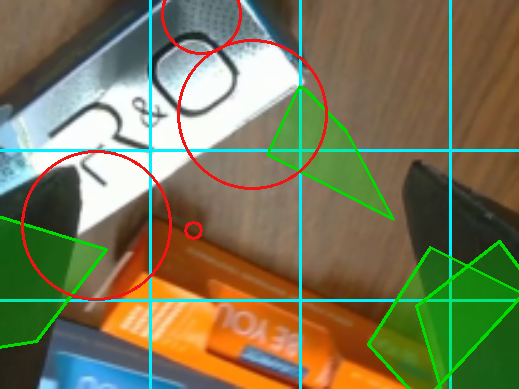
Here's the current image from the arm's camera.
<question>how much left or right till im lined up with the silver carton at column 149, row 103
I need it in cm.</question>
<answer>Around 2.9 cm left.</answer>
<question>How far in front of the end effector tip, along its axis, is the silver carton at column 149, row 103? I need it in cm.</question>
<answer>Around 3.4 cm to go.</answer>
